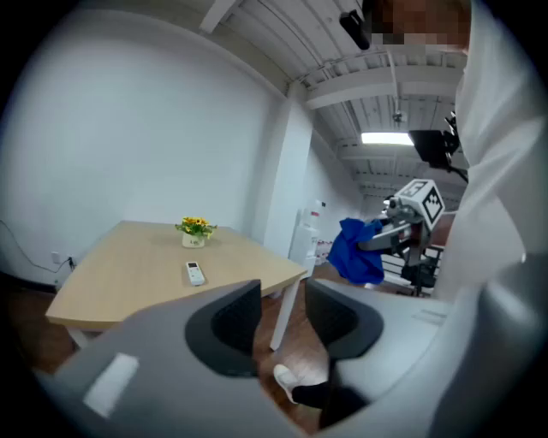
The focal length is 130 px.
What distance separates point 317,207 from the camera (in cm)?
166.3

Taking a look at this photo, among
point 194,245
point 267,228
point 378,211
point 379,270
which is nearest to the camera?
point 379,270

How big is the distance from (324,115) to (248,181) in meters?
1.748

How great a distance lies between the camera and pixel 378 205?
3541mm

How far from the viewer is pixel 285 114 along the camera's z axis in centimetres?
123.6

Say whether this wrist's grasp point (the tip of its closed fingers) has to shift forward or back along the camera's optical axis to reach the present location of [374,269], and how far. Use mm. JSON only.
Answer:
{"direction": "forward", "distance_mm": 66}

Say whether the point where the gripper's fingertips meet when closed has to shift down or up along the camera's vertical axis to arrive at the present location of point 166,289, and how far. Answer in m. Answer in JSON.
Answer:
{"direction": "down", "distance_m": 0.147}

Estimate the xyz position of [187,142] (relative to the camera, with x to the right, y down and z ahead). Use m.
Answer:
(-0.707, -0.609, 0.840)

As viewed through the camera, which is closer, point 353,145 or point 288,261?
point 288,261

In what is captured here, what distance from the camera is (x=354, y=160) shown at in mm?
2735

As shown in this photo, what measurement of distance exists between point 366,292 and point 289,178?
1371 mm

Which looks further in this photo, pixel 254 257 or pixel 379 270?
pixel 254 257

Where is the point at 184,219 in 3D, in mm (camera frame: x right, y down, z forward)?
(-471, 10, 589)

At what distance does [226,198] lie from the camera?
1.164 meters

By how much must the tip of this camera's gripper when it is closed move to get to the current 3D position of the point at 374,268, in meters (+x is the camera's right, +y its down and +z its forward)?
(0.156, 0.031, 0.065)

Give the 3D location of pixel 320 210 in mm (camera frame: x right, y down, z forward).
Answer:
(615, -103, 1704)

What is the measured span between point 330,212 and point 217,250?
2.492 meters

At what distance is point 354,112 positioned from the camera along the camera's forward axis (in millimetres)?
1424

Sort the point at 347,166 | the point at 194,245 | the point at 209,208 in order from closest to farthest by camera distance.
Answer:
the point at 194,245, the point at 209,208, the point at 347,166

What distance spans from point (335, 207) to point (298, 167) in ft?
5.646

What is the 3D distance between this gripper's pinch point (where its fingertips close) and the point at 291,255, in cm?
169.5

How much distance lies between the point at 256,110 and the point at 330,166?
173.4 centimetres

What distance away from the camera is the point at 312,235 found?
1.611 m

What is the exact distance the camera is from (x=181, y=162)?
33.43 inches

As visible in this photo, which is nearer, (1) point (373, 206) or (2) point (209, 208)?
(2) point (209, 208)

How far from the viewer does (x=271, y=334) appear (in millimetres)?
776

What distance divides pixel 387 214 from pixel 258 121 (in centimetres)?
148.3
